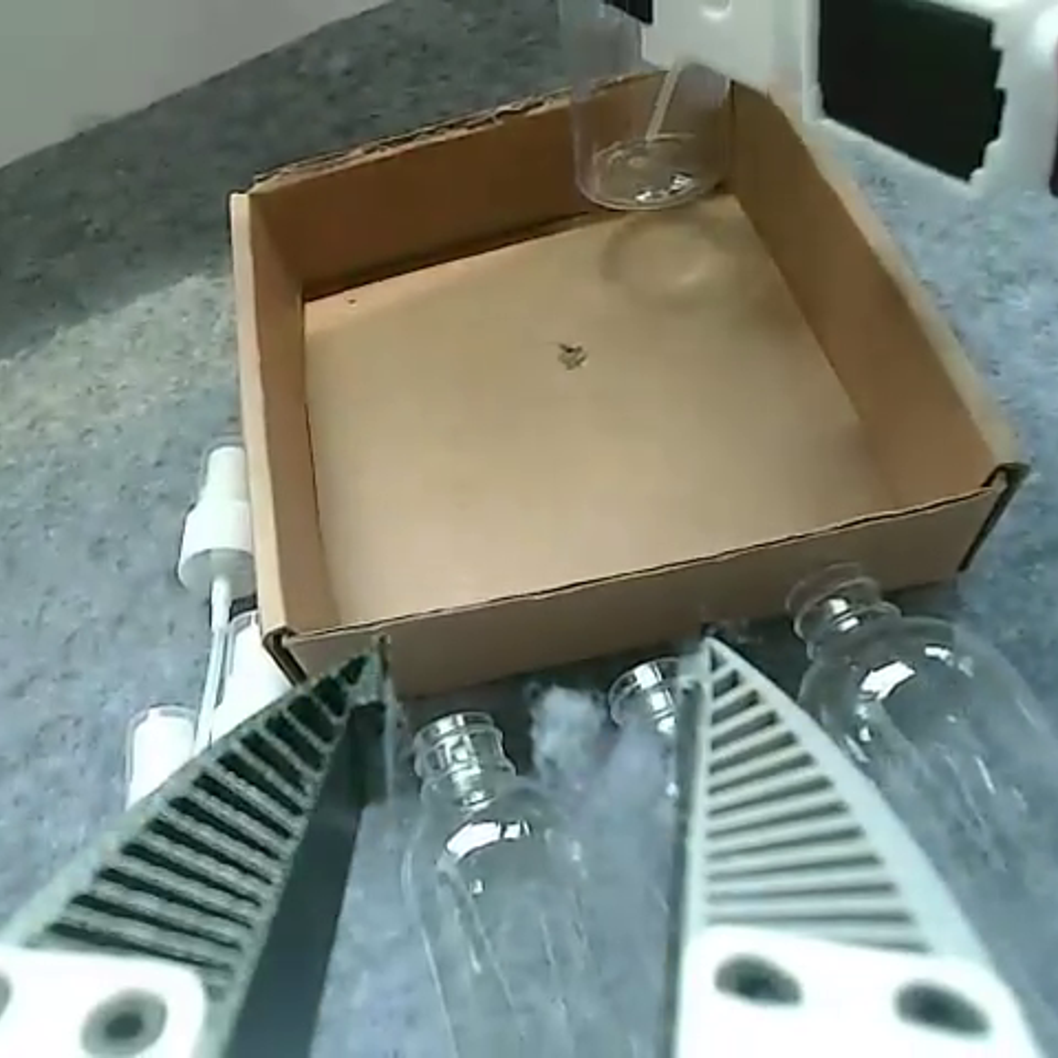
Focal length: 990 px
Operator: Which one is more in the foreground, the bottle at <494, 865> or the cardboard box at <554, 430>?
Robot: The bottle, by the look of it.
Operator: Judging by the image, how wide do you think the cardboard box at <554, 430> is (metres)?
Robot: I'd say 0.152 metres.
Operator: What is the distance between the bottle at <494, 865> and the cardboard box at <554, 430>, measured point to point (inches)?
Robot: approx 4.5 inches
